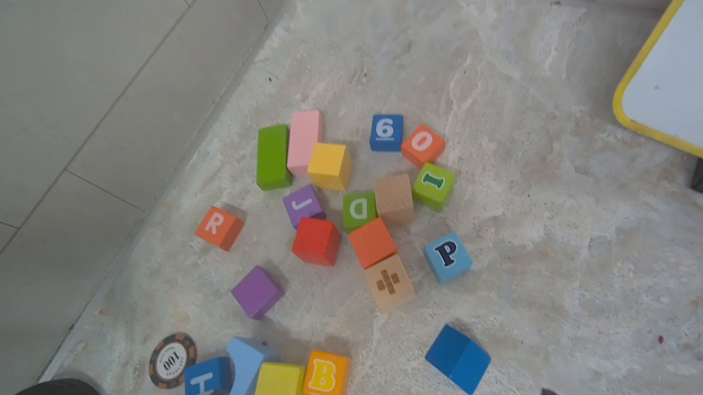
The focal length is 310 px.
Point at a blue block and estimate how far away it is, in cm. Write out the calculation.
Pixel: (448, 257)
Endpoints: (430, 267), (465, 248)
Span in pixels = sqrt((465 - 430)^2 + (267 - 248)^2) = 40 px
Real span ≈ 3.0 cm
Distance = focal length * real span / span in pixels = 310 * 3.0 / 40 = 23.2 cm
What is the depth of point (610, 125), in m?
0.280
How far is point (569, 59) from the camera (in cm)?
30.8
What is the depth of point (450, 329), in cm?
23.5
